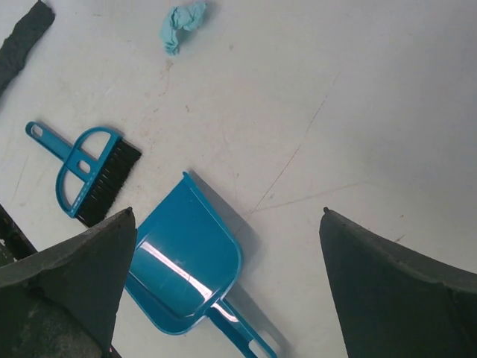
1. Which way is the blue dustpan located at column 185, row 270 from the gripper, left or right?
Left
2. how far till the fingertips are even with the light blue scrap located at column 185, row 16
24.7 centimeters
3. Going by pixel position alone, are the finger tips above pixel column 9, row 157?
Nope
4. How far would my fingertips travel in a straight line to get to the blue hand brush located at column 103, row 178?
24.7 centimeters
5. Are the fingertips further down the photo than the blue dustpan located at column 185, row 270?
Nope
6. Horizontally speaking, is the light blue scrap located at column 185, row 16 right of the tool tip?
Nope
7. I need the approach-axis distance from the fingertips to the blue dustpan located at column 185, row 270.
5.0 centimeters
